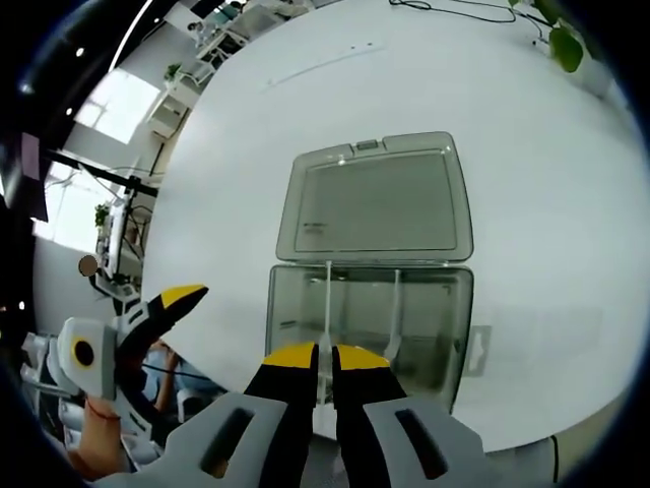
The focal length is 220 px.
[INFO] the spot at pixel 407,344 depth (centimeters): 16.1
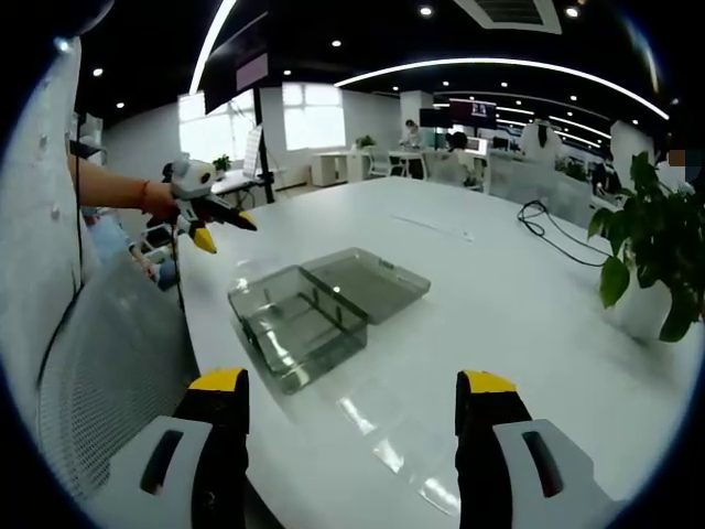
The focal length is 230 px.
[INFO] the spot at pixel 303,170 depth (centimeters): 492.2
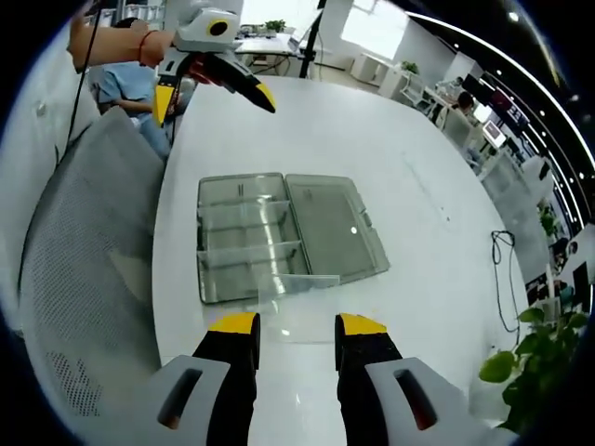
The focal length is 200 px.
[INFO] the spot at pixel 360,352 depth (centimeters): 6.6
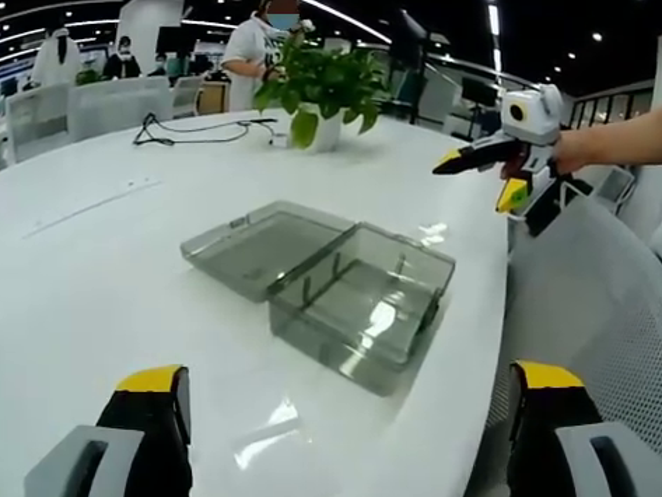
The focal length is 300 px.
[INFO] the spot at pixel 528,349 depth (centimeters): 23.5
